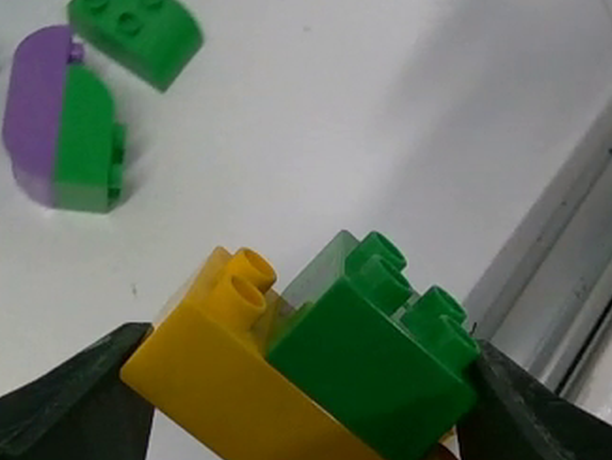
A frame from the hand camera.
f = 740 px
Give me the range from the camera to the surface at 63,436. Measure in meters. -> roughly 0.100 meters
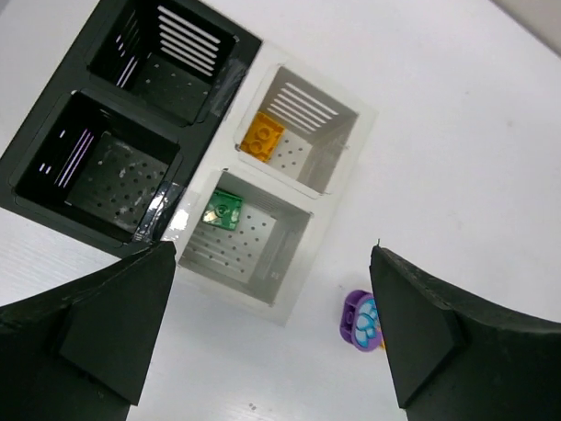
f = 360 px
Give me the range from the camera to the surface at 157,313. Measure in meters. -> roughly 0.133 meters
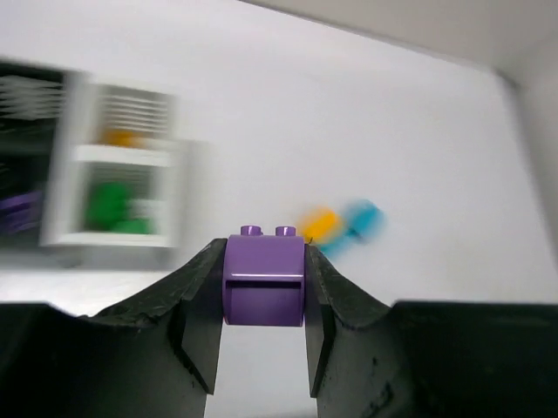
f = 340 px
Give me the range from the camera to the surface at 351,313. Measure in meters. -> roughly 0.073 meters
